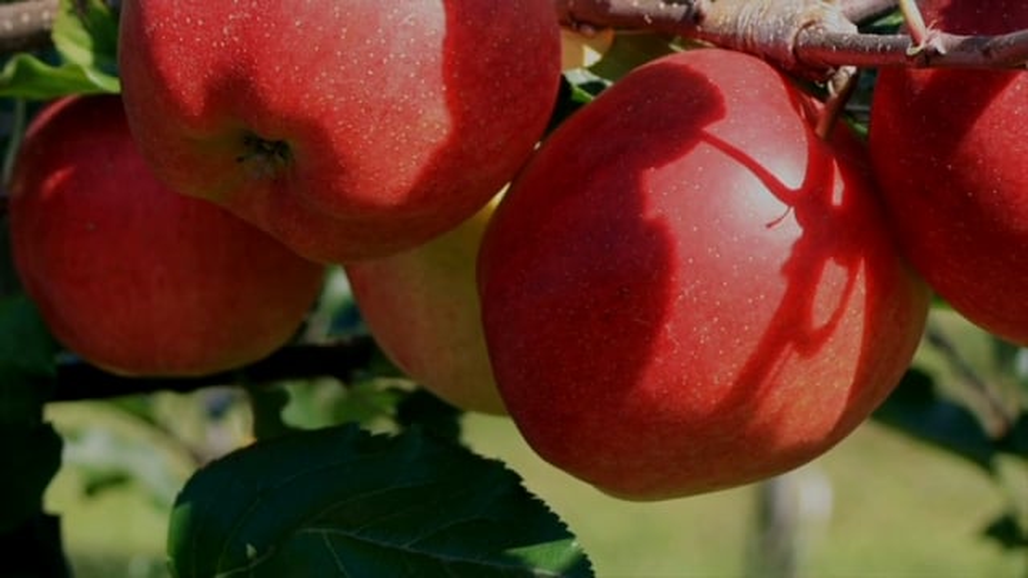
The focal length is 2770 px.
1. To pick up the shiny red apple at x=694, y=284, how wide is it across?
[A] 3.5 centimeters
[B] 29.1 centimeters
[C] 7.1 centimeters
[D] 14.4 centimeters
[C] 7.1 centimeters
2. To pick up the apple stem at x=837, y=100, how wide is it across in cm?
0.3 centimeters
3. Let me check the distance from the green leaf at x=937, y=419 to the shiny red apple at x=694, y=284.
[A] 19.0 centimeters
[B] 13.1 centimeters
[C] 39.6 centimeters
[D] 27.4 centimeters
[D] 27.4 centimeters
